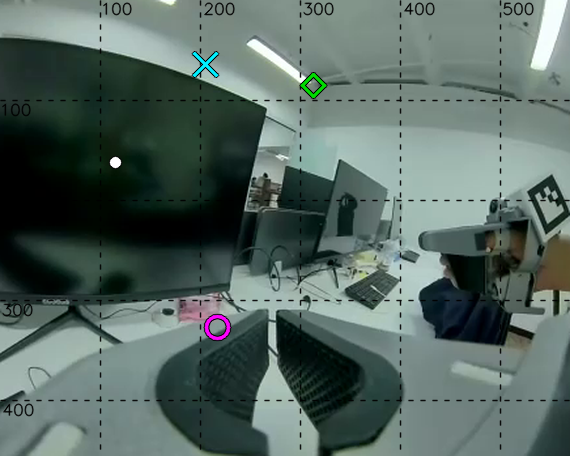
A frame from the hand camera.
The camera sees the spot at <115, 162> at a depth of 0.6 feet.
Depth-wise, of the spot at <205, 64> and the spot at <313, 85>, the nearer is the spot at <205, 64>.
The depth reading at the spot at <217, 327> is 0.3 feet.
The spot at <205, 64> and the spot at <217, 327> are 11.7 feet apart.
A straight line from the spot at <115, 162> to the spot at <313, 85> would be 16.6 feet long.
